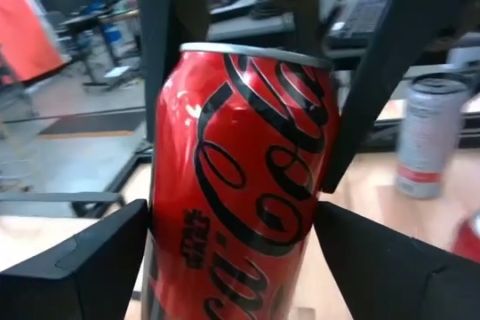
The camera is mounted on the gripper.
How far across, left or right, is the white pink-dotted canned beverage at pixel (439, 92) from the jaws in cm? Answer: Right by 25 cm
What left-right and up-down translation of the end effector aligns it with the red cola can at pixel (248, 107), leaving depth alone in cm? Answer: Right by 0 cm, up by 4 cm
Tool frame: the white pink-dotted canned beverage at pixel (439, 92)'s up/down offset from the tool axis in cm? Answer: Up by 2 cm
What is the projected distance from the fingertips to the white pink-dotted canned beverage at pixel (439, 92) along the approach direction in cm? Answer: 23 cm
